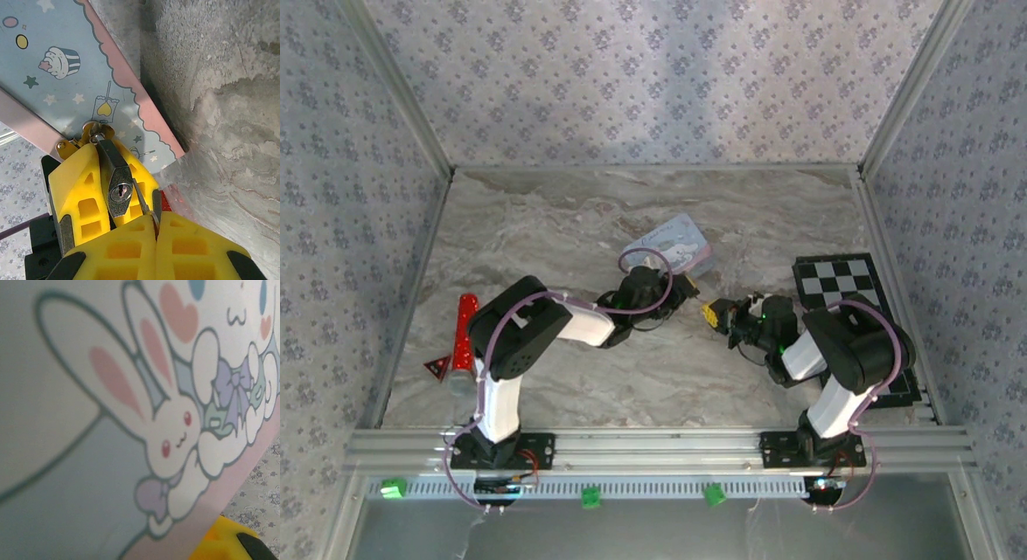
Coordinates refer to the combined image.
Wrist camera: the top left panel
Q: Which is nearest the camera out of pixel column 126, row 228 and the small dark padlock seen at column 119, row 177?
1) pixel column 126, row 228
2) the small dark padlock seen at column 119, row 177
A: 1)
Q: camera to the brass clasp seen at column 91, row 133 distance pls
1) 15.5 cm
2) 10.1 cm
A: 1)
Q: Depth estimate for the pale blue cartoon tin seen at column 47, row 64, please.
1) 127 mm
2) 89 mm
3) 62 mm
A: 1)
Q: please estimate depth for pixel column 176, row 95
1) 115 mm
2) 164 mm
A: 2)
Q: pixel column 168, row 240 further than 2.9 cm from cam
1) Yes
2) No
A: 1)
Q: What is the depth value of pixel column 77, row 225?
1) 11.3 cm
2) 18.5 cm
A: 1)
